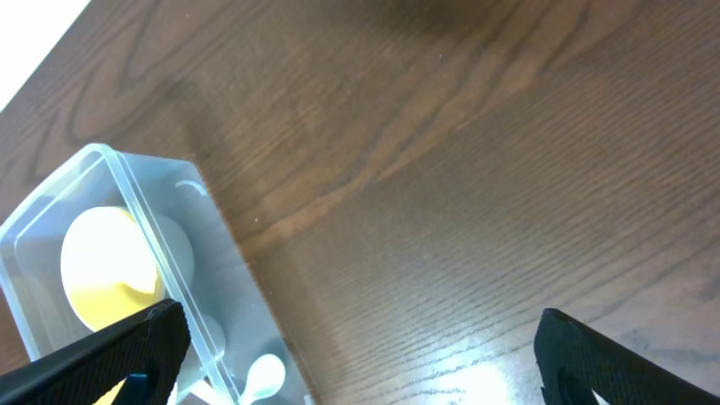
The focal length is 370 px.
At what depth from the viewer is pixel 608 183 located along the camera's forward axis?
9.57 inches

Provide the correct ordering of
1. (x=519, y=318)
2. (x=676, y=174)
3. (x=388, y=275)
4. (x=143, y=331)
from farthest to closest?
1. (x=388, y=275)
2. (x=519, y=318)
3. (x=676, y=174)
4. (x=143, y=331)

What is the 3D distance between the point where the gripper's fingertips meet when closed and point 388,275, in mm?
211

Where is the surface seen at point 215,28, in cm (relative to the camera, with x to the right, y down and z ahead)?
(-13.4, -16.3, 34.3)

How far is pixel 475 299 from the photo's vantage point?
0.279m

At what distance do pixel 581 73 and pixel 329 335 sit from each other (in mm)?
284

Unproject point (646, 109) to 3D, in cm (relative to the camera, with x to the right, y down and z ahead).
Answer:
(18.7, -5.9, 23.3)

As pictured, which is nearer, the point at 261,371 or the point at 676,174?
the point at 676,174

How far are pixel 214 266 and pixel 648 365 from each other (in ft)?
1.180

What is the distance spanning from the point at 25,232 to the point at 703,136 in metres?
0.530

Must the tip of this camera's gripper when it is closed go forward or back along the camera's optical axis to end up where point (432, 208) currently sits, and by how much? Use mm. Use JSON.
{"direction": "forward", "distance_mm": 191}

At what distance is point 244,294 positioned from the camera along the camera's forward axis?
0.353 metres

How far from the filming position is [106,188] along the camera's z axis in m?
0.329

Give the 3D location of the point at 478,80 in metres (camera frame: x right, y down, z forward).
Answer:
(0.089, -0.088, 0.267)

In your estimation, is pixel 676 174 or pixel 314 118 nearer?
pixel 676 174

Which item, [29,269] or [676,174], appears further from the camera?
[29,269]

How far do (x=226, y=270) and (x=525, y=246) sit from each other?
0.270 meters

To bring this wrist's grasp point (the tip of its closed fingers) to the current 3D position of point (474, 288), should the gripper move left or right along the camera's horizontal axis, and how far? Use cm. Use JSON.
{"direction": "right", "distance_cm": 9.0}

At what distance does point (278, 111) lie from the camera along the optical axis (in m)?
0.326

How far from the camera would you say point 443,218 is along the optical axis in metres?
0.283

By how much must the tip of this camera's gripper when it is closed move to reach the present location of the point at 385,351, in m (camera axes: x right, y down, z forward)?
(0.024, 0.093, 0.214)

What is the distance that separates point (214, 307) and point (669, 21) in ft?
1.407

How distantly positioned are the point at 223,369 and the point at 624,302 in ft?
0.931

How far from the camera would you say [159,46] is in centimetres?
36.9

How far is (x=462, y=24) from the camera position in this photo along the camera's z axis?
0.877 ft

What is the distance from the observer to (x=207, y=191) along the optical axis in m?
0.362

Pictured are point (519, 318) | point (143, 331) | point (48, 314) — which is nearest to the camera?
point (143, 331)
